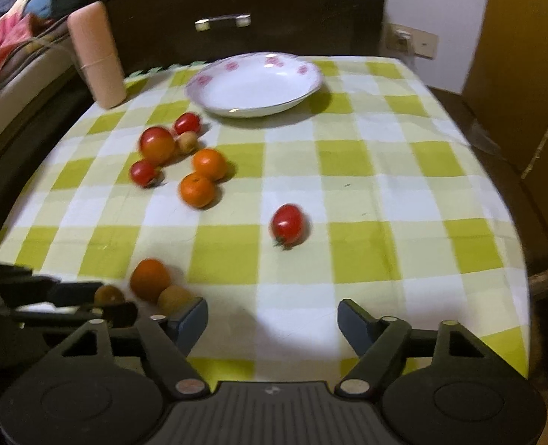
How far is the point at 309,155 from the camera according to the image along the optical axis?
0.288m

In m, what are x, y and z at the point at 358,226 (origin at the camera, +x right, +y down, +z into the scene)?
(0.072, 0.003, 0.232)

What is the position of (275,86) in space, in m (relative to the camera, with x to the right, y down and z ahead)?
(0.002, -0.195, 0.368)

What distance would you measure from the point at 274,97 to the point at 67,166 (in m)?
0.300

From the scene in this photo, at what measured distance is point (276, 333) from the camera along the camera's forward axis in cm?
18.1

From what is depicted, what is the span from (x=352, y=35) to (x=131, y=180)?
16.77 inches

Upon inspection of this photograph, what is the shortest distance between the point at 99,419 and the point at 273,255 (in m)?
0.186

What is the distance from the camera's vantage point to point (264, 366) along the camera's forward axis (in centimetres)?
16.7

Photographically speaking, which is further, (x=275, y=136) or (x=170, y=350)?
(x=275, y=136)

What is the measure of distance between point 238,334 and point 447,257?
0.182 metres

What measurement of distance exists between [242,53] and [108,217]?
0.379 m

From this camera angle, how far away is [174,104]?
37.2cm

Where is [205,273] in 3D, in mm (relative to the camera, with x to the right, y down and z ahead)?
(-54, 39, 212)

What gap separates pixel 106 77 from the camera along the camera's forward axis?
34.0 centimetres

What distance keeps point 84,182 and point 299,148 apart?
0.257 m

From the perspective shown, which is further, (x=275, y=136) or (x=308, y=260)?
(x=275, y=136)

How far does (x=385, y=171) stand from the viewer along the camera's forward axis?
0.269 m

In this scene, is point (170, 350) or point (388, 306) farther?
point (388, 306)

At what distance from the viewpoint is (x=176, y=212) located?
0.250 meters

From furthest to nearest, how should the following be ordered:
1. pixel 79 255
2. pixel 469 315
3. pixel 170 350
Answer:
pixel 79 255, pixel 469 315, pixel 170 350

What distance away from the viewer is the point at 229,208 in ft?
0.824

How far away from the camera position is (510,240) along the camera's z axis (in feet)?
0.692

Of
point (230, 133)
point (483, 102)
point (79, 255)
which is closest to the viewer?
point (79, 255)
